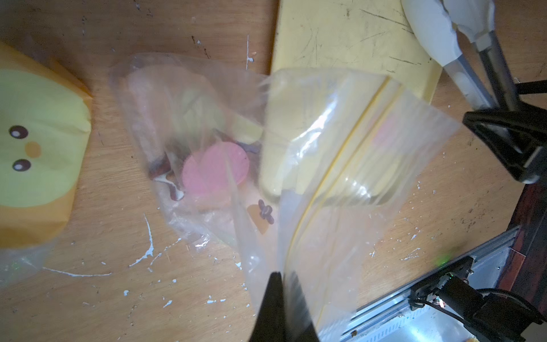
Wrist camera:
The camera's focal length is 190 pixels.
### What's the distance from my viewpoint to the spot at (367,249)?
Looks like 33.3 cm.

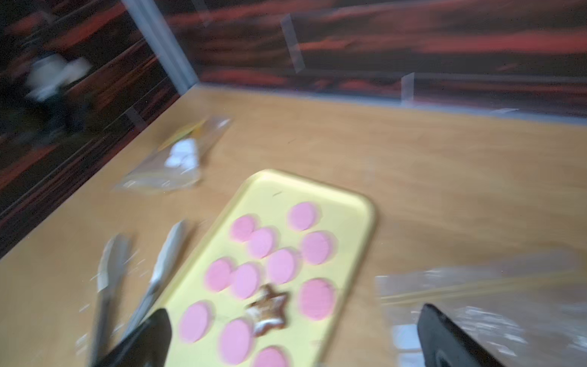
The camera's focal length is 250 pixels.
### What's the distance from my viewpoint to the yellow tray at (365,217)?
Looks like 34.0 cm.

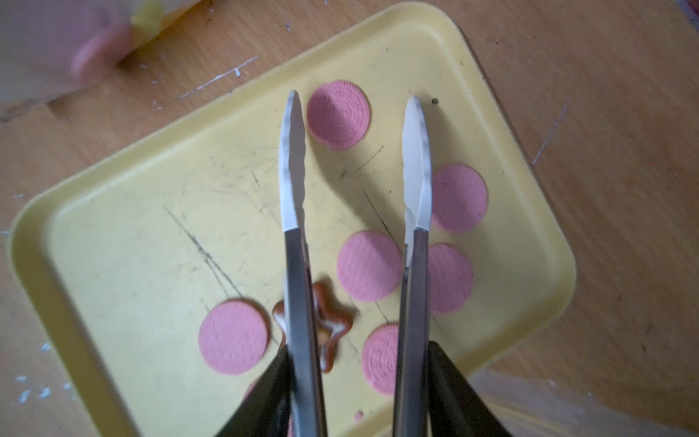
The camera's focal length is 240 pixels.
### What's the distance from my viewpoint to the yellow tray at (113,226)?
Looks like 15.7 cm.

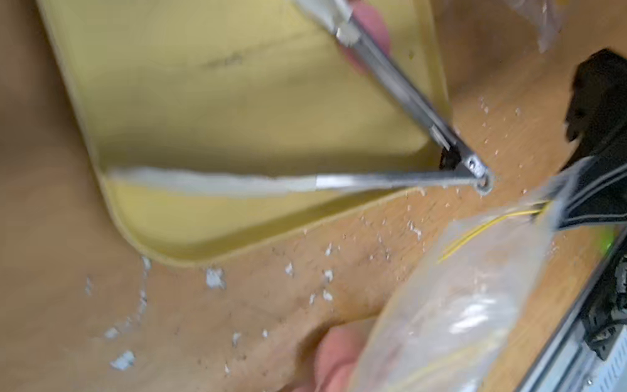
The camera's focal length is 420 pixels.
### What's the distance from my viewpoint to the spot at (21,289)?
Looks like 20.9 cm.

